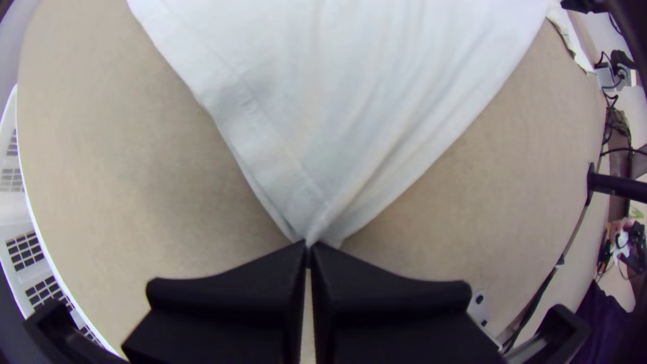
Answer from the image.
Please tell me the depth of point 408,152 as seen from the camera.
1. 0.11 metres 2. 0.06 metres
1
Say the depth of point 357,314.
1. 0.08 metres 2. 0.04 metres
2
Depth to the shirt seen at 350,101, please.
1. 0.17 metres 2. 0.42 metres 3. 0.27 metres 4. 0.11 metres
4
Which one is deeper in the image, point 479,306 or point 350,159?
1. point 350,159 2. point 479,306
2
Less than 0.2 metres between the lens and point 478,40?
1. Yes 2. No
1
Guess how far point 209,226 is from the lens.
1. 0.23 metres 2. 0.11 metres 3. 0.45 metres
2
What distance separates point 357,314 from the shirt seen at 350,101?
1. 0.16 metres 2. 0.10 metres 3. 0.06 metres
2
